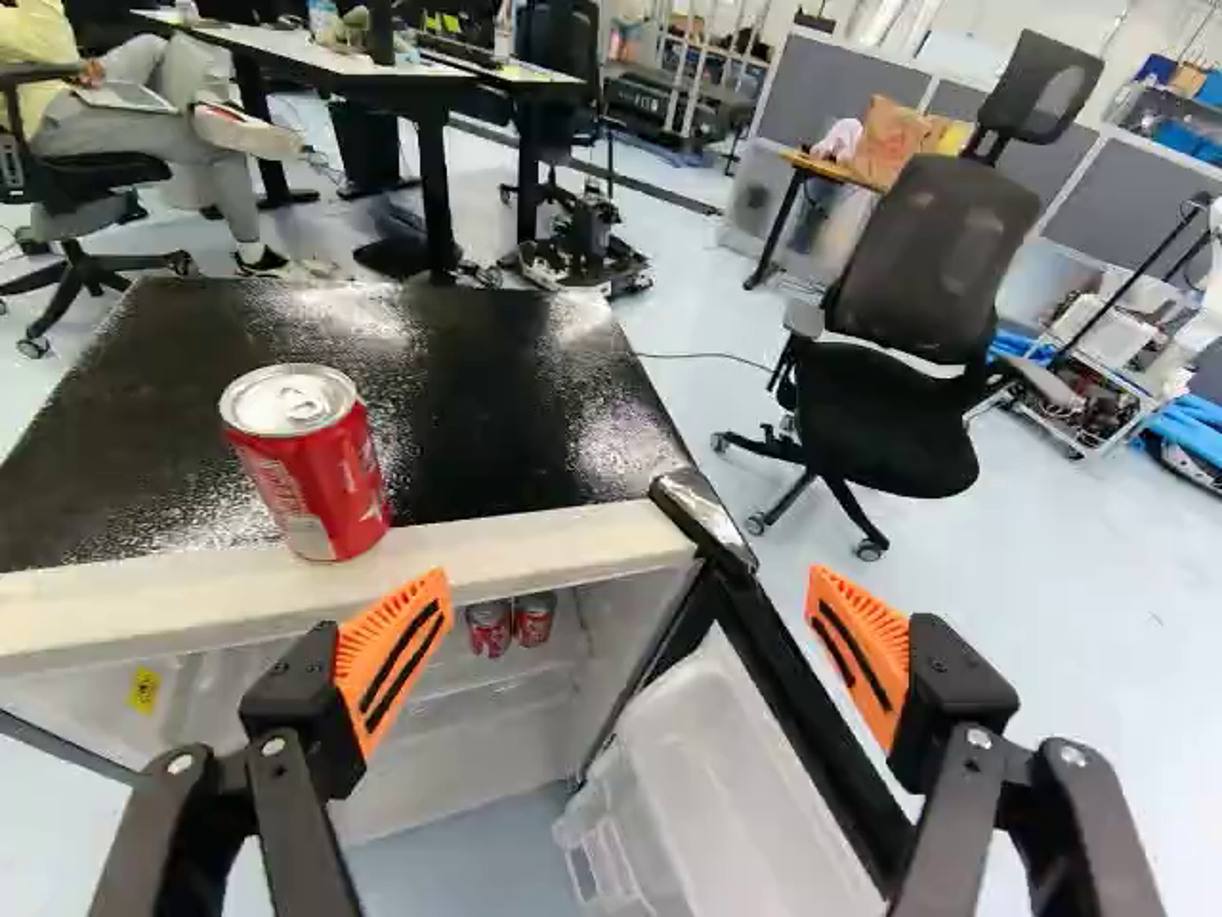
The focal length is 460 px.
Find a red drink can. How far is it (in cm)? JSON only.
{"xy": [316, 470], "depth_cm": 21.8}
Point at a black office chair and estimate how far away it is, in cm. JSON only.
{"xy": [919, 266], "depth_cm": 117.1}
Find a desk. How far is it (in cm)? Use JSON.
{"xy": [344, 67], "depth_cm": 128.3}
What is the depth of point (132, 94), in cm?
120.5
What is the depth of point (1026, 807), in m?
0.102
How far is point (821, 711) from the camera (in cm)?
28.0
